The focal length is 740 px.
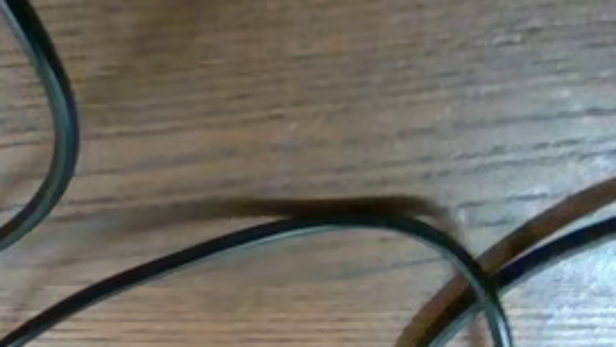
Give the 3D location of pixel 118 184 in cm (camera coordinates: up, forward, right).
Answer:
(-0.2, 13.2, -3.5)

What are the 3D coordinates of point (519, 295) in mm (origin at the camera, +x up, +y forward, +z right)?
(-24, 153, 41)

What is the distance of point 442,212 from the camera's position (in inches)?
5.53

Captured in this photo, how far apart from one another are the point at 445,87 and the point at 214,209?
46mm

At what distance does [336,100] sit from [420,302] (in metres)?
0.049

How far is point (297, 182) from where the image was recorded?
5.30 inches

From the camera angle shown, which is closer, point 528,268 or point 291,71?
point 291,71

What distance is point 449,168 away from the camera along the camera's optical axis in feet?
0.444

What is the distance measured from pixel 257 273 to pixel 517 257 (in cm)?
5.0

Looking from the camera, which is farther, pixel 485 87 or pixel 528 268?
pixel 528 268

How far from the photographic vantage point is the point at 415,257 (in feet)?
0.478

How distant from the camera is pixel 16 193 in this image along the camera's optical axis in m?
0.132

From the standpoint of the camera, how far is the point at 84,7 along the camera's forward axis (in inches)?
4.50

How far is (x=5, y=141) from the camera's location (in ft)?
0.412

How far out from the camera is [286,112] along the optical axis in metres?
0.127

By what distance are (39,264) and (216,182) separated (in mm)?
41

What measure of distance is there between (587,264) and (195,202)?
0.249 ft

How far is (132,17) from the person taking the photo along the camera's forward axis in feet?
0.381

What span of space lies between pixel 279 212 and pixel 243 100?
0.024 m

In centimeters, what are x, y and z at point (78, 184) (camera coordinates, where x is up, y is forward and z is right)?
(-0.2, 13.2, -4.3)
